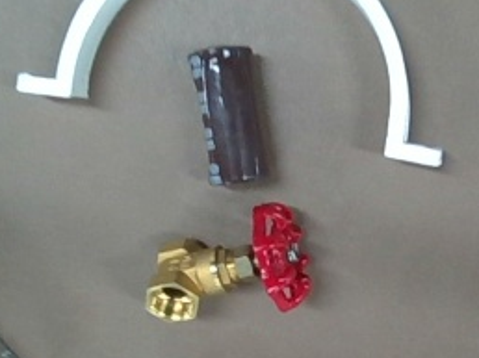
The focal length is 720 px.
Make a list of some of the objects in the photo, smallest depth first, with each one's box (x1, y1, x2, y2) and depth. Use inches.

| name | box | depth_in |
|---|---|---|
| cylindrical capacitor | [188, 46, 269, 185] | 12.8 |
| brass valve | [145, 202, 312, 321] | 13.2 |

